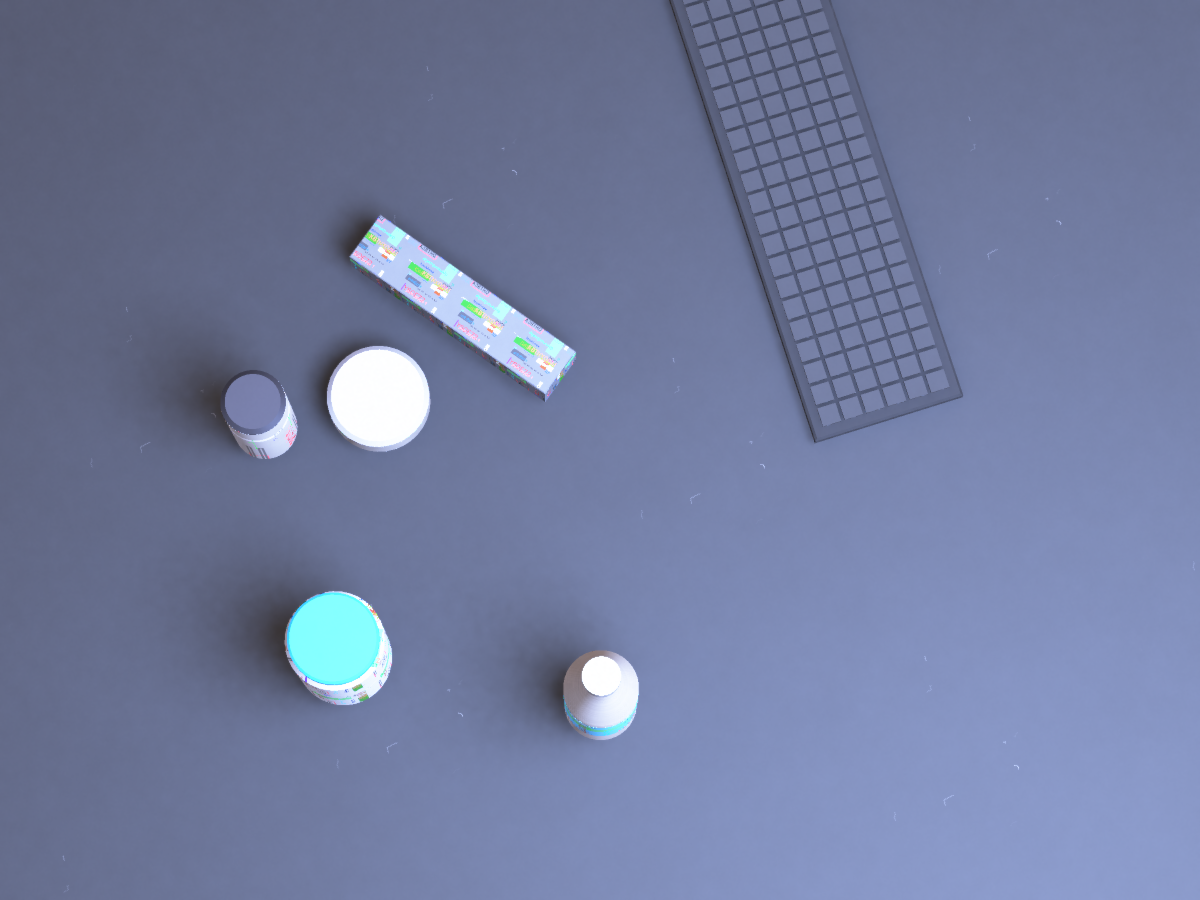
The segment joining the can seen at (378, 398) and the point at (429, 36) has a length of 1 ft.
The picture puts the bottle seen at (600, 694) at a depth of 10 ft.
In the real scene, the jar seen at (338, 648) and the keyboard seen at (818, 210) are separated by 2 ft, point to point.
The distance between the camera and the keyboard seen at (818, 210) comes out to 11 ft.
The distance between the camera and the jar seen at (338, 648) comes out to 10 ft.
